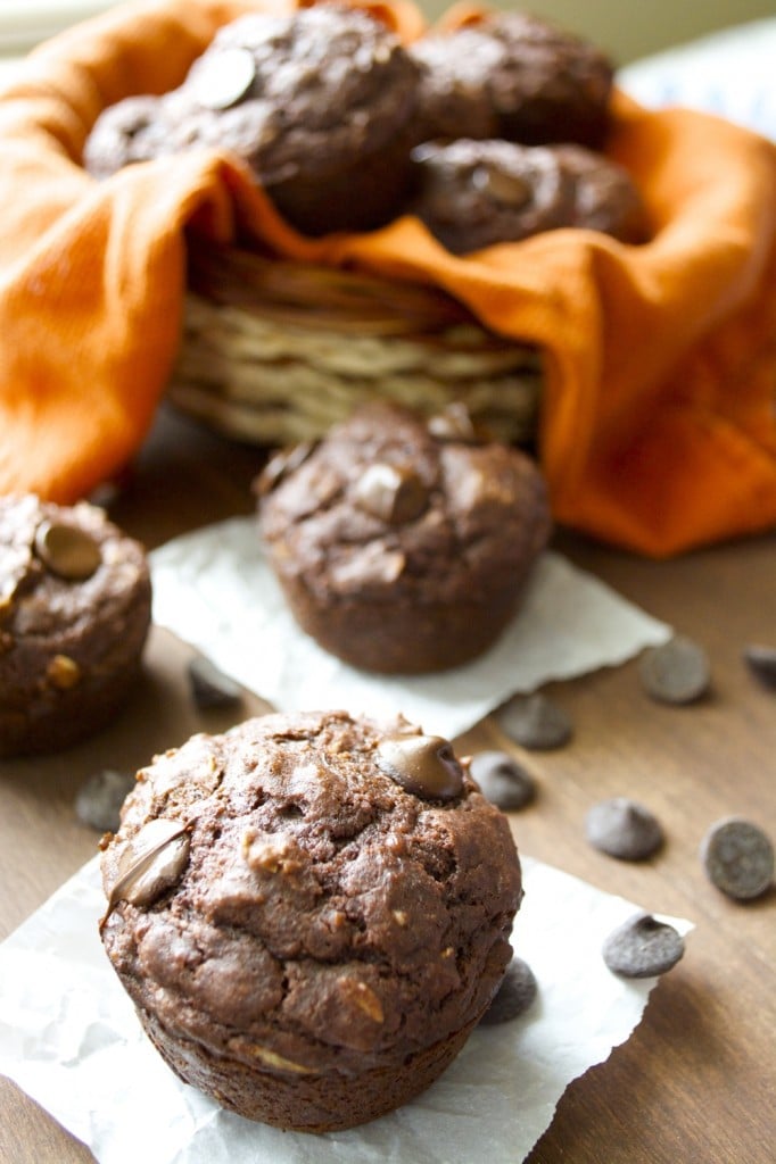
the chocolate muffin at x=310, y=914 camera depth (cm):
31.1
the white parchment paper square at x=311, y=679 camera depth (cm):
42.5
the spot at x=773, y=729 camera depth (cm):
41.8
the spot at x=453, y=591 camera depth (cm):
41.0
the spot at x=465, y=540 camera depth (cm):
41.3
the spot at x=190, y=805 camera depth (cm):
32.8
